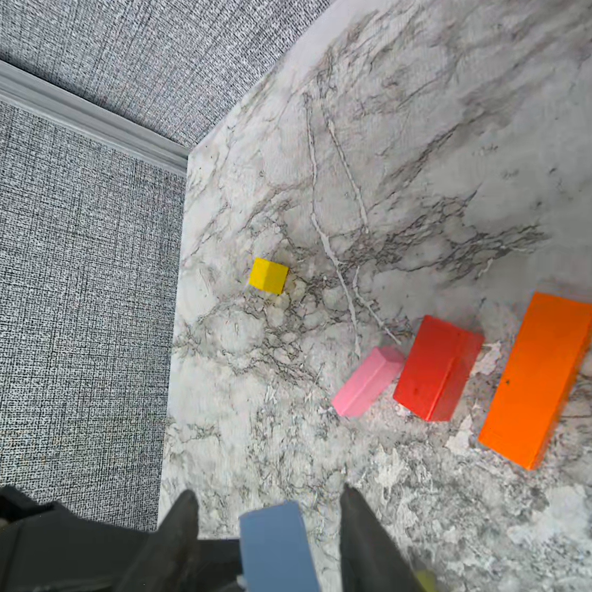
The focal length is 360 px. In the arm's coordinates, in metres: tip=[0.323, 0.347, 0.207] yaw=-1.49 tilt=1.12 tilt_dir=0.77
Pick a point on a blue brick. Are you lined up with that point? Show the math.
Blue brick: at (276, 568)
Where the gripper would land if it went straight down: (528, 470)
Gap right in the image ≈ 0.012 m, ignoring height (the point only appears left of the landing spot because of the viewpoint)
Gap up in the image ≈ -0.008 m
Image right, in the arm's axes = (cos(yaw), sin(yaw)) = (cos(-1.49), sin(-1.49)) = (0.081, -0.997)
Image up, in the arm's axes = (-sin(yaw), cos(yaw)) = (0.997, 0.081)
Move = gap right × image right + gap up × image up = 0.012 × (0.081, -0.997) + (-0.008) × (0.997, 0.081) = (-0.007, -0.013) m
New position = tip + move = (0.323, 0.347) + (-0.007, -0.013) = (0.316, 0.334) m
Distance to move = √((-0.007)² + (-0.013)²) = 0.015 m
Lined up (within 0.02 m)? 0.015 < 0.02, so yes
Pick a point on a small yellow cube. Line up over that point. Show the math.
Small yellow cube: at (267, 275)
Where the gripper would land if it went straight down: (528, 470)
Gap right in the image ≈ -0.216 m
Gap up in the image ≈ 0.175 m
Image right, in the arm's axes = (cos(yaw), sin(yaw)) = (cos(-1.49), sin(-1.49)) = (0.081, -0.997)
Image up, in the arm's axes = (-sin(yaw), cos(yaw)) = (0.997, 0.081)
Move = gap right × image right + gap up × image up = -0.216 × (0.081, -0.997) + 0.175 × (0.997, 0.081) = (0.157, 0.230) m
New position = tip + move = (0.323, 0.347) + (0.157, 0.230) = (0.480, 0.577) m
Distance to move = √(0.157² + 0.230²) = 0.278 m
Lined up before moving (within 0.02 m)? 0.278 ≥ 0.02, so no
